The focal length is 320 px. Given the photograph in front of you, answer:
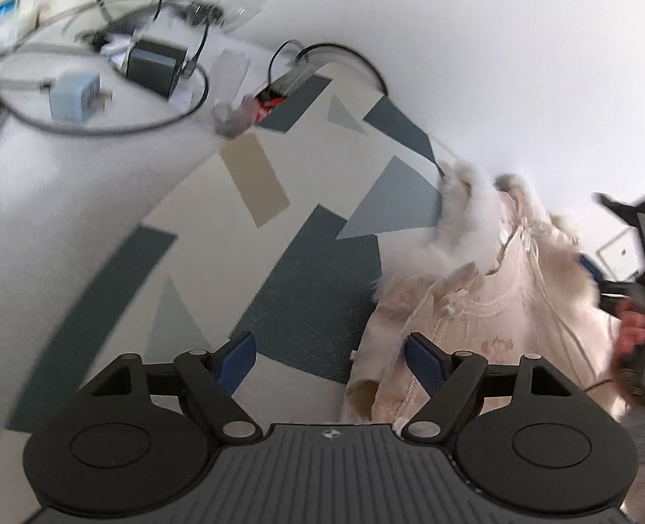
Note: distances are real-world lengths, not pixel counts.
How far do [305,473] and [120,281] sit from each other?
5.85 inches

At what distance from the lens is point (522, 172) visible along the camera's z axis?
40.7 cm

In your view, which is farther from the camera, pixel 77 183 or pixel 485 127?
pixel 485 127

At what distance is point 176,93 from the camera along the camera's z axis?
9.84 inches

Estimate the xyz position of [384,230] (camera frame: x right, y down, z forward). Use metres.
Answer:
(0.054, -0.027, 0.272)

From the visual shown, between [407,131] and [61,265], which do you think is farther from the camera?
[407,131]

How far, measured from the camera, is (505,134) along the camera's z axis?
0.381 meters

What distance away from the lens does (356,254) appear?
0.806ft

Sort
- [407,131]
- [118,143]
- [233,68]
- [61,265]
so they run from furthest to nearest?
[407,131] > [233,68] > [118,143] > [61,265]

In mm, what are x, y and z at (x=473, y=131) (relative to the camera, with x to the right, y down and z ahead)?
(217, -190, 395)

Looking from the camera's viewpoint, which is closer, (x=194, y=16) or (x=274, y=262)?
(x=274, y=262)

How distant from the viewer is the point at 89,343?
12.5 cm

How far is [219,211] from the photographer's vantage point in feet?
0.670

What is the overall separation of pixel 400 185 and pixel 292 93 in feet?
0.518

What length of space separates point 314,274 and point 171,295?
98 millimetres

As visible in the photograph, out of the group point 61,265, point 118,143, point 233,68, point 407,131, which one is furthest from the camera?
point 407,131

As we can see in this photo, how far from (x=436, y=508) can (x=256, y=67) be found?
1.338 feet

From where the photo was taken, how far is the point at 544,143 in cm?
36.7

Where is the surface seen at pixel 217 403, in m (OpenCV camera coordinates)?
(-0.026, 0.035, 0.070)

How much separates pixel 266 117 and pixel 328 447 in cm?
29.4

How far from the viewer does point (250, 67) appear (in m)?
0.319

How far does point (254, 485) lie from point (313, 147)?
11.21 inches

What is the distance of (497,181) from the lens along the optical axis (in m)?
0.429
